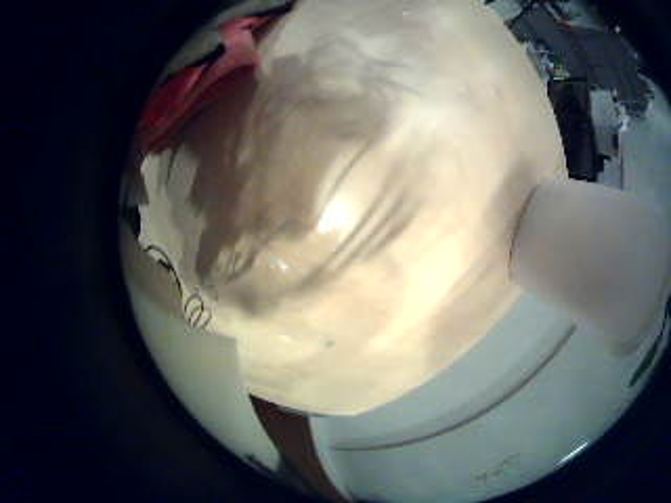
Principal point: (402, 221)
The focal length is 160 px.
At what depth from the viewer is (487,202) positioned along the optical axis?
0.133m

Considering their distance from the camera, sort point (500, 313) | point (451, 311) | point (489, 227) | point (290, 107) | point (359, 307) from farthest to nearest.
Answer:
point (500, 313)
point (451, 311)
point (489, 227)
point (359, 307)
point (290, 107)

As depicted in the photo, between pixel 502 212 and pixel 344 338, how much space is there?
0.658 feet

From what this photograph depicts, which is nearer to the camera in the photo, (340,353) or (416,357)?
(340,353)

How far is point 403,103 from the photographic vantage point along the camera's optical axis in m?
0.086

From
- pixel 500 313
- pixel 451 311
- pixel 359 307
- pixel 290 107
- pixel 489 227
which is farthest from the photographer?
pixel 500 313

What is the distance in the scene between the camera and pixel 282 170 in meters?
0.074

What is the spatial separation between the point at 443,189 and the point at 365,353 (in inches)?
7.38

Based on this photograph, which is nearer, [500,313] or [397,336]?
[397,336]

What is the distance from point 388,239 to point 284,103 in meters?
0.111

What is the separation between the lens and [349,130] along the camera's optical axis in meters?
0.081

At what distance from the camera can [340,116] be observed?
77 mm

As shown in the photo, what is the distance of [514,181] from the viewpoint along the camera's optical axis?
14.0 cm

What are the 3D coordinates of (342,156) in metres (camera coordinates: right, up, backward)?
(-0.035, 0.038, -0.084)

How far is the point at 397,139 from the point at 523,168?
14.4cm

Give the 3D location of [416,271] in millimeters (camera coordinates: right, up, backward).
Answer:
(11, -41, -127)

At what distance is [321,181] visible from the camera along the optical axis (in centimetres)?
8.4

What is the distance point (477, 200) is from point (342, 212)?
10.7cm

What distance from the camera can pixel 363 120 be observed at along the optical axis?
82mm

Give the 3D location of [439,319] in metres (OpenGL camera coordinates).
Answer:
(0.042, -0.113, -0.161)

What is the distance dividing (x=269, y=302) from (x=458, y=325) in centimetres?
21.6

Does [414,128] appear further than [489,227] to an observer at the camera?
No

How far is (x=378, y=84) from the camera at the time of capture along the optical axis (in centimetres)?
7.7
